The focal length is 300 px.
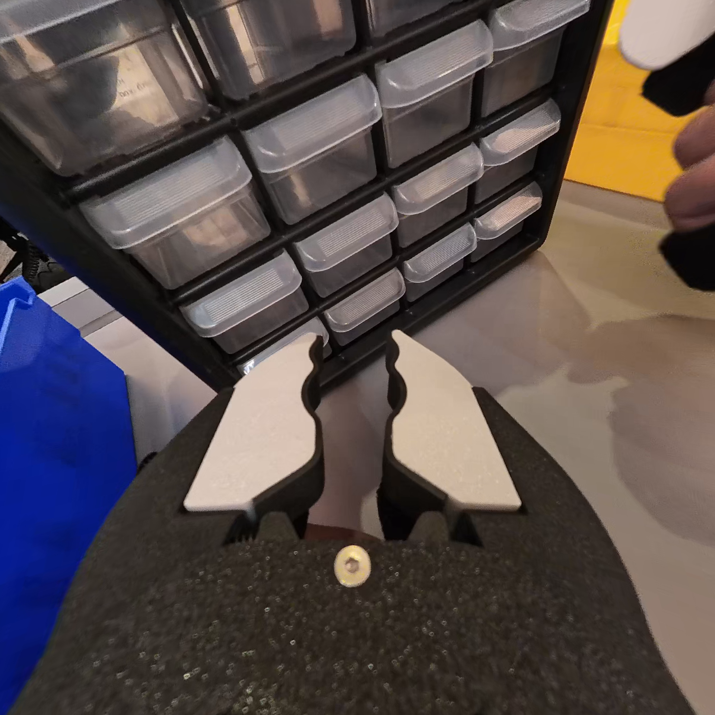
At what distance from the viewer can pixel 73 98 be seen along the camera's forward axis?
0.08m

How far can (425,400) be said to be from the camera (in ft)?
0.29

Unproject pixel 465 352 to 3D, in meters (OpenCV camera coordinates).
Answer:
(0.076, -0.004, 0.211)

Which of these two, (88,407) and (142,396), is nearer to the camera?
(88,407)

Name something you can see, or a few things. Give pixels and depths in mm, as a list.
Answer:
- cabinet (557, 162): 193 mm

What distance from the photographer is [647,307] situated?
19.8 cm

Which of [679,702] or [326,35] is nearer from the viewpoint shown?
[679,702]

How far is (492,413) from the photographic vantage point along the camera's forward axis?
0.276ft

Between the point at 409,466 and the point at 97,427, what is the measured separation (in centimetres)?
22.6

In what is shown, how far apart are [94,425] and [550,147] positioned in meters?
0.34

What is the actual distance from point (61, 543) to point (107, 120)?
0.17 m

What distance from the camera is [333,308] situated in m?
0.18

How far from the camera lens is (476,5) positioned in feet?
0.40

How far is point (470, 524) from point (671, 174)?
13.06 inches

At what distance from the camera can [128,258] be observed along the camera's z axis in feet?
0.37

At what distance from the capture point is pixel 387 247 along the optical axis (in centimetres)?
17.7

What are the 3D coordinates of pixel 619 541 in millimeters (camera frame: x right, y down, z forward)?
(117, 82, 134)
